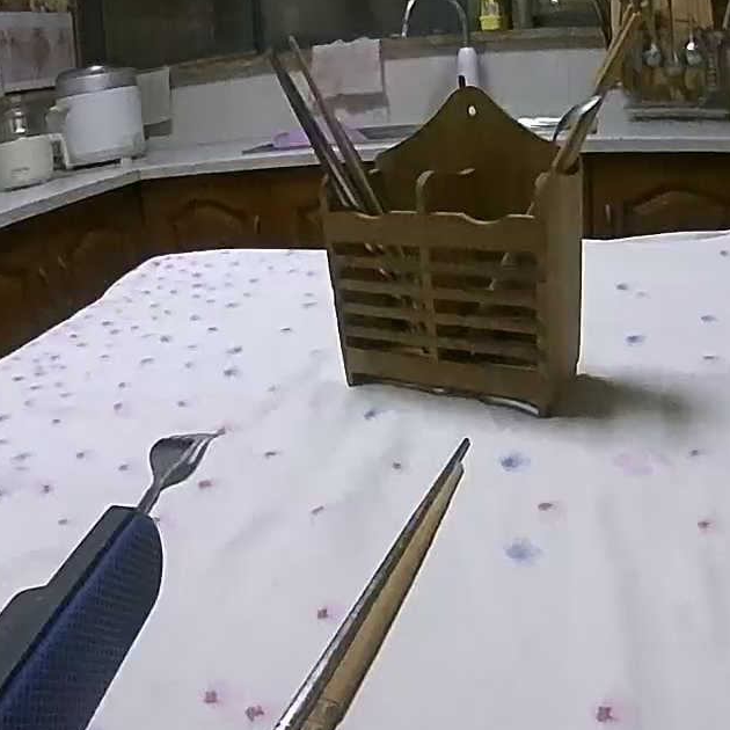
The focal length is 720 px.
1. Give your best guess for how wide the wooden utensil holder at 453,287 is. No need to be exact.
15 centimetres.
